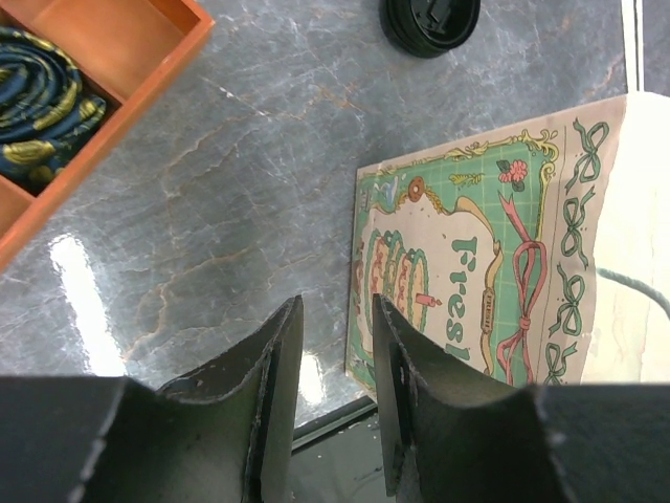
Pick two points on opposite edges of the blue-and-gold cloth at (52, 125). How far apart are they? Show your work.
Physical span ≈ 8.2 cm
Opposite edges: (52, 44), (52, 178)
Span in pixels = 178 - 44 = 134 px
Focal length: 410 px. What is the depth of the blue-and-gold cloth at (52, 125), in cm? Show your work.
Depth = focal length × physical span / span in pixels = 410 × 8.2 / 134 = 25.1 cm
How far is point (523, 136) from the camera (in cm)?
20.6
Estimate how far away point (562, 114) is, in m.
0.185
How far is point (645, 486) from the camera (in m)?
0.029
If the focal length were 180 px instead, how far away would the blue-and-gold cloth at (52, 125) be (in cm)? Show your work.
Depth = focal length × physical span / span in pixels = 180 × 8.2 / 134 = 11.0 cm
